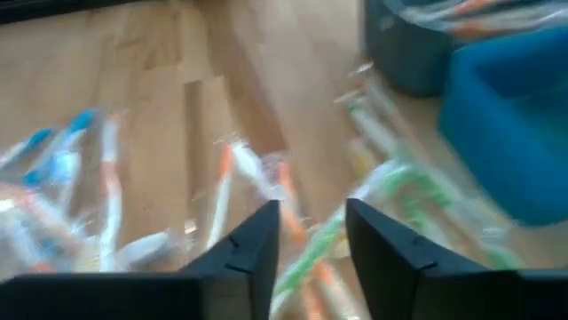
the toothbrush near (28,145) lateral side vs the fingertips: left
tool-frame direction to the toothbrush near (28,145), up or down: down
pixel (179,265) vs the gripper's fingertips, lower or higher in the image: lower
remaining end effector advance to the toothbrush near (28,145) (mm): 146
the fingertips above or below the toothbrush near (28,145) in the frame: below
